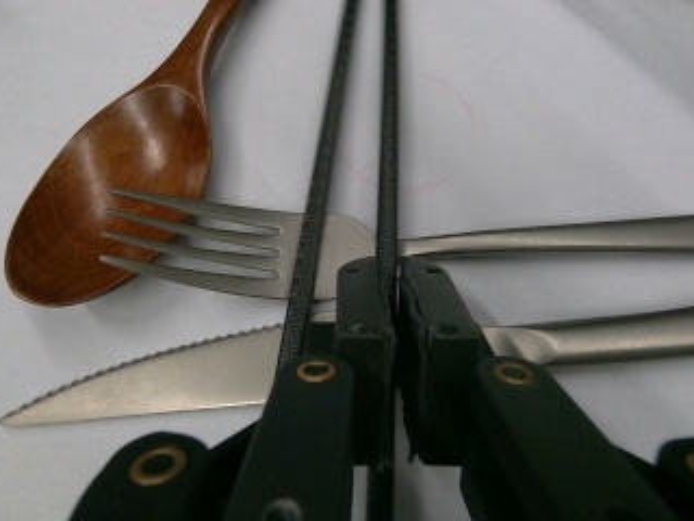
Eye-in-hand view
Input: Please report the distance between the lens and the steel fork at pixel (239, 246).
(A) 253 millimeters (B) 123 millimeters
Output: (B)
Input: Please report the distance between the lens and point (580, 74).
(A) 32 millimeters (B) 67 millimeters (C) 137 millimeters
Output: (C)
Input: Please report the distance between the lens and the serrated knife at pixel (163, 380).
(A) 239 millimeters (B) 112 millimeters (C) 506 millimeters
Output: (B)
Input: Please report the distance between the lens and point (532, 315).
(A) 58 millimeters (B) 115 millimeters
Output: (B)
